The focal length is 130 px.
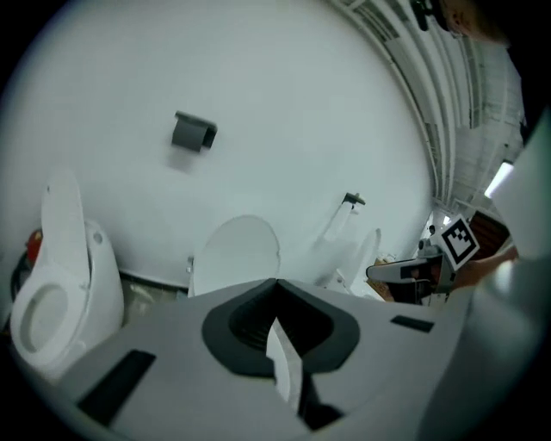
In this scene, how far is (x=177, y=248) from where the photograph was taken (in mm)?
651

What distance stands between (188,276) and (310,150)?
3.687ft

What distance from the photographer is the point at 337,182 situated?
2.773 feet

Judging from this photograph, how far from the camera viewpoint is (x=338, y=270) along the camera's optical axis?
3.285 feet

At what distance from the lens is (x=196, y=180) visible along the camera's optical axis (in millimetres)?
565

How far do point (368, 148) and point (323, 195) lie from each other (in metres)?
0.58

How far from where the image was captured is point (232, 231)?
1.460 feet

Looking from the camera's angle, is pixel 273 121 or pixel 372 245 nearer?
pixel 273 121

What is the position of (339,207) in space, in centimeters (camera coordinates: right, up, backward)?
(50.4, 9.3, -93.7)

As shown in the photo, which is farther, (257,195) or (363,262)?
(363,262)

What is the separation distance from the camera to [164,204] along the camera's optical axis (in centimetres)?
54.6

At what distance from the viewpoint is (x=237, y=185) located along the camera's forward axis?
64.4 centimetres

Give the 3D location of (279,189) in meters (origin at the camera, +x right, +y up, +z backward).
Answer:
(0.027, 0.173, -0.727)

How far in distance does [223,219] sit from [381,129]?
1451mm

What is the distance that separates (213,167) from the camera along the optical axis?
0.57 metres

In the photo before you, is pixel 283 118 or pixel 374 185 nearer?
pixel 283 118

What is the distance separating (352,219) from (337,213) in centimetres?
23.8

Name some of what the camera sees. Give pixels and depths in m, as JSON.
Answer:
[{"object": "raised lid", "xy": [237, 254], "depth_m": 0.480}]
